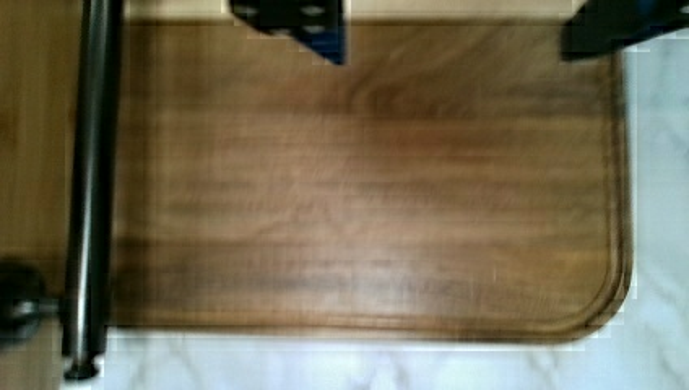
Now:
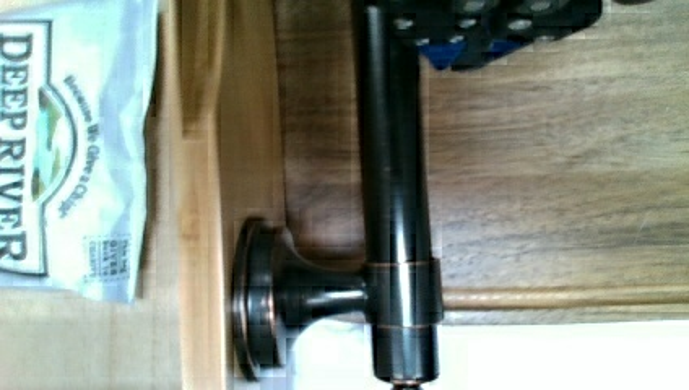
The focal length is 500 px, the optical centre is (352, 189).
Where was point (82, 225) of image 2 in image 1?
out of view
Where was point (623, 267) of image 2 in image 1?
[285, 305]
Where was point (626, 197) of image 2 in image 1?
[292, 259]
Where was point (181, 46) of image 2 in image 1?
out of view
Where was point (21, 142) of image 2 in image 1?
out of view
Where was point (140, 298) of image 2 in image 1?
out of view
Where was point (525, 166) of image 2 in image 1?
[231, 234]
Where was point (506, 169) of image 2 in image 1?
[218, 235]
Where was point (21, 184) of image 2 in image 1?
out of view
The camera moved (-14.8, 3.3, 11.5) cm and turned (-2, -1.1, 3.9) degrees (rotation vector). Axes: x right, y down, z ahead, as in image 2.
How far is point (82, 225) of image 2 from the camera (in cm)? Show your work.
Same point in image 1: out of view, so can't triangulate
Depth by eye ≈ 19.3 cm
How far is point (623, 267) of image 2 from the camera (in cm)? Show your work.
Same point in image 1: (285, 305)
Lens distortion: small
Without the rotation = (285, 305) rotated by (2, 1.1, -3.9) degrees = (303, 290)
Disparity in x = 303 - 623 = -320 px
Pixels from centre = 303 - 352 = -49 px
Depth = (focal length × move right - pixels from centre × move ahead) / disparity = (500 × (-14.8) - (-49) × 11.5) / (-320) = (-7400 - (-563.5)) / (-320) = -6836.5 / (-320) = 21.4 cm
